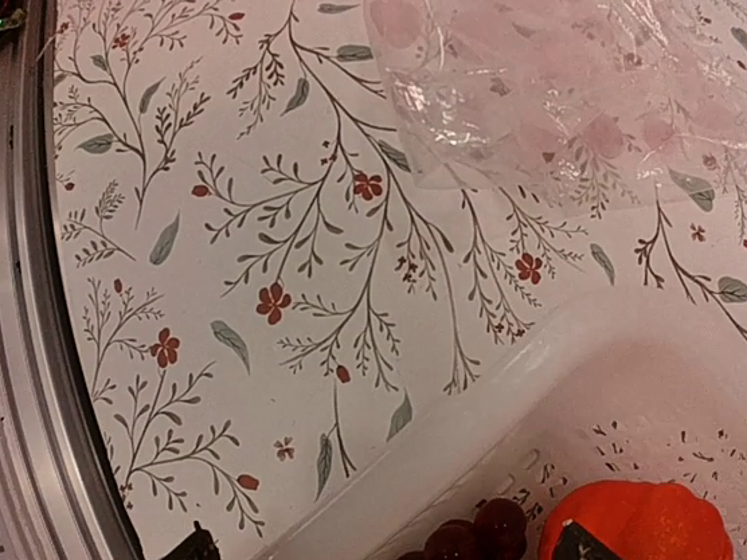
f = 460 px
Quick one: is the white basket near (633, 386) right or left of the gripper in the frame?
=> right
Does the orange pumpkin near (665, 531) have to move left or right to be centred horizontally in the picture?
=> left
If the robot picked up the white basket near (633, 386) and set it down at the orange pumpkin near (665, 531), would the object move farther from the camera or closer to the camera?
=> closer
